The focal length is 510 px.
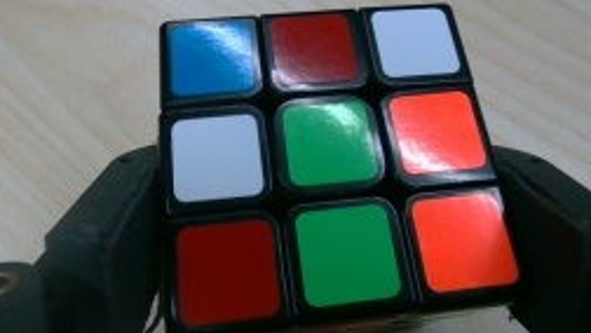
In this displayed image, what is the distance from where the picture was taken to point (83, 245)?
63mm

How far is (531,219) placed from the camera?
7.7 centimetres

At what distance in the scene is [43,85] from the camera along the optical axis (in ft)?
0.50

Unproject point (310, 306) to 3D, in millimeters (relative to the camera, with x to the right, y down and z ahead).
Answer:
(2, 19, 71)

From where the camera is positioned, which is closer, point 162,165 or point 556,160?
point 162,165

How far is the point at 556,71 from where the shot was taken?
162 millimetres

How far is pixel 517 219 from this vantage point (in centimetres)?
7.9

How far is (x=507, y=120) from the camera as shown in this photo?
15.5cm

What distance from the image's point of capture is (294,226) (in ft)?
0.24

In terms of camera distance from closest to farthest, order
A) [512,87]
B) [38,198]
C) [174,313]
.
[174,313] < [38,198] < [512,87]

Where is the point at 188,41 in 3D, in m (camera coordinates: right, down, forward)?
(-0.017, -0.021, 0.082)

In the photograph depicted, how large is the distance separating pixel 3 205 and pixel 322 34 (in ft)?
0.34

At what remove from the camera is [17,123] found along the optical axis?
0.15m

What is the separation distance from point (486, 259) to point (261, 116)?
4.0cm

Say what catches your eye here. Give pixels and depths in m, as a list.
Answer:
- puzzle cube (329, 170): 0.077 m

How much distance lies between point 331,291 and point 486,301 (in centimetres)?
2.3
